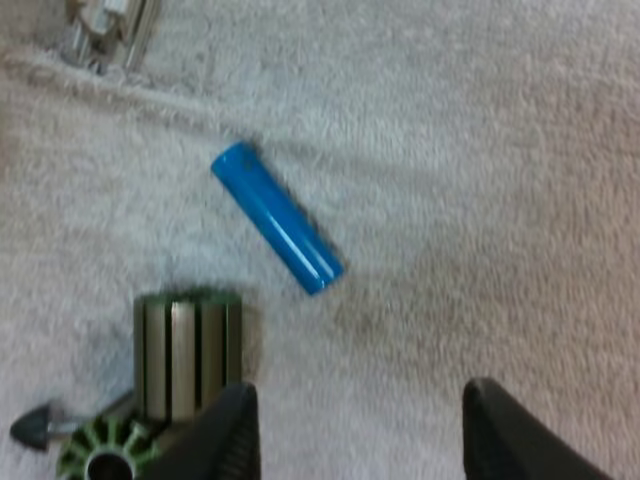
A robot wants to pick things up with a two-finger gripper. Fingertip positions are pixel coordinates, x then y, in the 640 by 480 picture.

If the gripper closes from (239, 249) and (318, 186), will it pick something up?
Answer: Yes

